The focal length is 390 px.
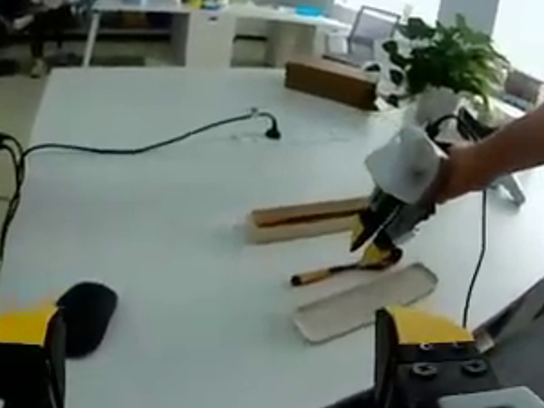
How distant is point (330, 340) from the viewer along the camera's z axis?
1.414ft

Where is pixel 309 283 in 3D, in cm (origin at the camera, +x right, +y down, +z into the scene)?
(5.0, 10.7, 50.5)

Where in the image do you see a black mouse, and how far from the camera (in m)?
[82, 316], 0.358 m

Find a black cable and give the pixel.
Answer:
(158,144)

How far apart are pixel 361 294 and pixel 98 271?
0.342 meters

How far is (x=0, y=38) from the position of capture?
3.327 metres

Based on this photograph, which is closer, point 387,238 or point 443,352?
point 443,352

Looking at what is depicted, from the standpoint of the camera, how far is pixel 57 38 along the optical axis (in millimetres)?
3416

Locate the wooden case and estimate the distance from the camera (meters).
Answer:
(303,216), 0.610 meters

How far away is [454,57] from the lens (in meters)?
1.054

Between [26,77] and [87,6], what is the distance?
1.078m

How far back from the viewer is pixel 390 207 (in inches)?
18.39

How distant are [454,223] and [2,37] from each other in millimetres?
4738

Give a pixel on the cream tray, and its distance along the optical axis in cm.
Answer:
(367,301), 48.8 cm

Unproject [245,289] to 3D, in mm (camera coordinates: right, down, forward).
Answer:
(-32, 109, 481)

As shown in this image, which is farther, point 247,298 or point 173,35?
point 173,35

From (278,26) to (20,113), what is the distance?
2701 millimetres

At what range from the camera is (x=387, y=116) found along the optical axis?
1152mm

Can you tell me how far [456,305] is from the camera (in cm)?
49.7

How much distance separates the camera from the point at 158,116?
0.874 meters

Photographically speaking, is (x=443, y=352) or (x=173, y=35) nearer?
(x=443, y=352)

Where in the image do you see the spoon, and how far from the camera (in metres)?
(330, 269), 0.530 metres
